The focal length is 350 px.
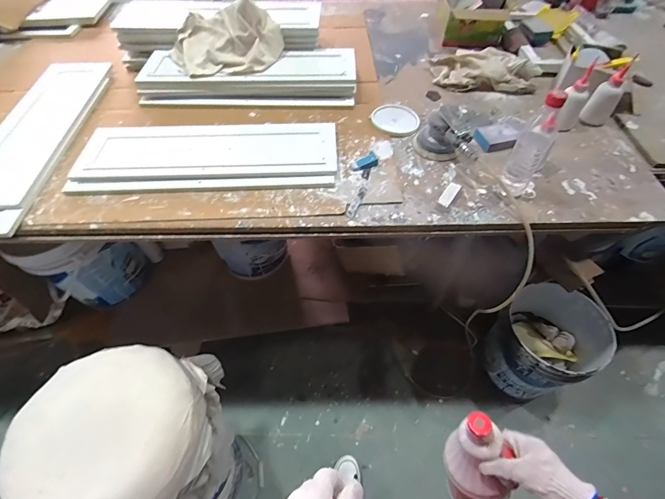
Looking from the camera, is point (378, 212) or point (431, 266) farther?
point (431, 266)

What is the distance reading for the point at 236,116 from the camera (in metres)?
0.945

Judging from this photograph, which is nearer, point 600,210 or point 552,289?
point 600,210

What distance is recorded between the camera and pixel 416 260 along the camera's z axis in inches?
50.18

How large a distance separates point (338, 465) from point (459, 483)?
671 mm

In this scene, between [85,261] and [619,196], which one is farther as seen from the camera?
[85,261]

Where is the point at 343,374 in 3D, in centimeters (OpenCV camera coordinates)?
(4.1, 47.9, 133.6)

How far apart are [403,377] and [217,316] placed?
74.8 centimetres

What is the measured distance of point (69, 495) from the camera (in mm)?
587

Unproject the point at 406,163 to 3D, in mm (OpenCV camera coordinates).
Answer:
(177, -208, 837)

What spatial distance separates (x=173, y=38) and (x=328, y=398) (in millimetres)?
1277

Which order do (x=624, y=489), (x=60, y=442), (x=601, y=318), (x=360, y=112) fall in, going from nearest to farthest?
(x=60, y=442)
(x=360, y=112)
(x=601, y=318)
(x=624, y=489)

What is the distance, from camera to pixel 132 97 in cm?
99.5

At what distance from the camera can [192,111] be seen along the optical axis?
952 millimetres

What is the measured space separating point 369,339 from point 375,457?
15.55 inches

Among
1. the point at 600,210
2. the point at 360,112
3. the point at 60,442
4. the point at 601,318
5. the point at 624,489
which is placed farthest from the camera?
the point at 624,489

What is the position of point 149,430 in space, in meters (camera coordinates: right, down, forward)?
(-0.346, 0.342, 0.659)

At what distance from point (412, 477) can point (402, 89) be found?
123.3 cm

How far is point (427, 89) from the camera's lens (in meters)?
1.043

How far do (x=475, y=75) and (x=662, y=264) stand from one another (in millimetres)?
1065

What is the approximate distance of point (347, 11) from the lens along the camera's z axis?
4.443ft

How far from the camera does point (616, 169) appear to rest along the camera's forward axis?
2.701 ft

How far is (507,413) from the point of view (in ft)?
4.192
